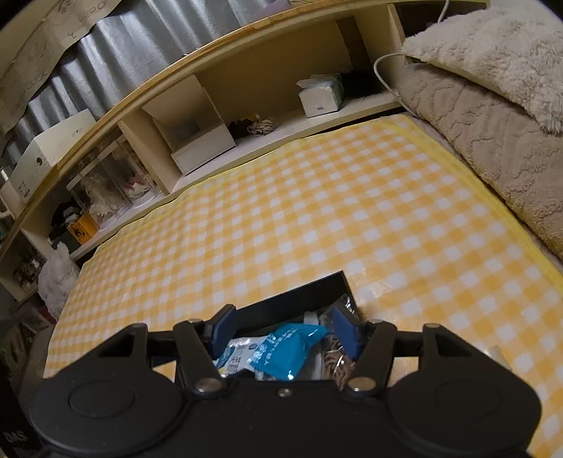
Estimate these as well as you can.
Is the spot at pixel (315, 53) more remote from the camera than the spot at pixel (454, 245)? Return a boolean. true
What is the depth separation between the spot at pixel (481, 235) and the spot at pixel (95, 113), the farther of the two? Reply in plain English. Subtracting the depth of the spot at pixel (481, 235) from that of the spot at pixel (95, 113) gives 45.3 cm.
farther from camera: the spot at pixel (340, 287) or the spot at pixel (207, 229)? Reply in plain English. Between the spot at pixel (340, 287) and the spot at pixel (207, 229), the greater distance from the camera belongs to the spot at pixel (207, 229).
